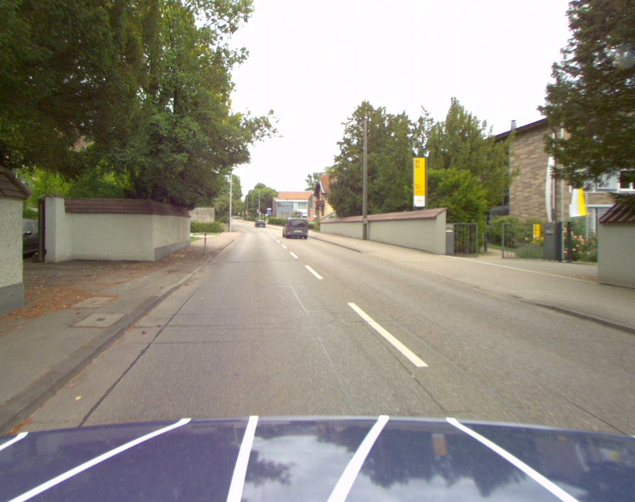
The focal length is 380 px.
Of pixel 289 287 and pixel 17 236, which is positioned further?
pixel 289 287

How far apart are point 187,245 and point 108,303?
45.5 ft

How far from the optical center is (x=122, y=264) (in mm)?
13257

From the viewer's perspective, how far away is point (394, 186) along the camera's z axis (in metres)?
30.1

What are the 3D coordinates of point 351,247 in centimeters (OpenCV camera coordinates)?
(182, -23, 2368)

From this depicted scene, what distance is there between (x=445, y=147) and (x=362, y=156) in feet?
36.2

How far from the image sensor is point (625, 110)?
33.2ft

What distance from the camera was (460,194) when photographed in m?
20.8

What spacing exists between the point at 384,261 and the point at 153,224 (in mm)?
9543

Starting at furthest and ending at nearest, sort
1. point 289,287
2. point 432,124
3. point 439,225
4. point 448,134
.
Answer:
point 432,124
point 448,134
point 439,225
point 289,287

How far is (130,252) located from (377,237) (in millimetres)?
18369

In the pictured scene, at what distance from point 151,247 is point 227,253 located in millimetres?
6122

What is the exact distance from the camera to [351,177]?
3777cm

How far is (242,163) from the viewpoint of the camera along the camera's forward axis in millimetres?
15988

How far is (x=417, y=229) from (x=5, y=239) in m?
18.8

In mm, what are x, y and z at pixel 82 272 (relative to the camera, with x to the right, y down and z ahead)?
(-7216, 707, 10842)

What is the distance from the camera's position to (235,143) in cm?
1346

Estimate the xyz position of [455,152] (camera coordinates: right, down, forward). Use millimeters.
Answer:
(7798, -5818, 23809)

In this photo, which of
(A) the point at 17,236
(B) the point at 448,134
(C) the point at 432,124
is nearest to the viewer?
(A) the point at 17,236

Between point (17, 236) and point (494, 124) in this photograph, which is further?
point (494, 124)

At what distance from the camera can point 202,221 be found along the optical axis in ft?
160

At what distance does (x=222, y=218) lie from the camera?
174 ft

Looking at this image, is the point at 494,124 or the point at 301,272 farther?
the point at 494,124
